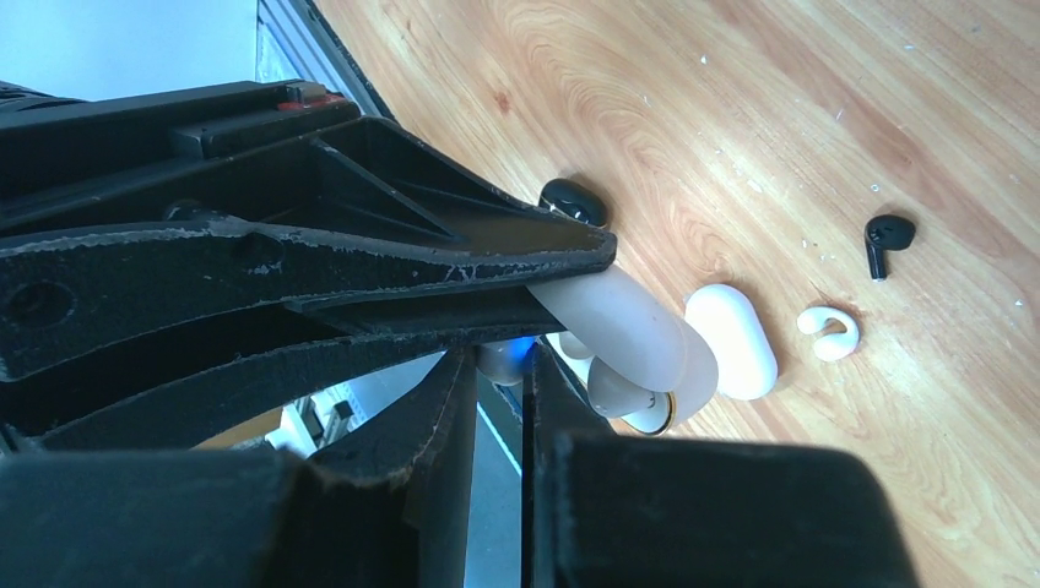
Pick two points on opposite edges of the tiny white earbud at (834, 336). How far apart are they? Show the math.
Actual size ≈ 2.7 cm
Edges: (815, 307), (847, 356)
Size in pixels = √((847 - 815)² + (356 - 307)²) = 59 px
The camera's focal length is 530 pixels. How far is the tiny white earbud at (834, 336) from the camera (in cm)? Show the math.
Depth = focal length · actual size / size in pixels = 530 · 2.7 / 59 = 24.3 cm
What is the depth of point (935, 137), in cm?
21.0
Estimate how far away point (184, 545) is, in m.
0.031
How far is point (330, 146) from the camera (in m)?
0.131
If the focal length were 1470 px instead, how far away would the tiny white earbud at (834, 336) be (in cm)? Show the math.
Depth = focal length · actual size / size in pixels = 1470 · 2.7 / 59 = 67.3 cm
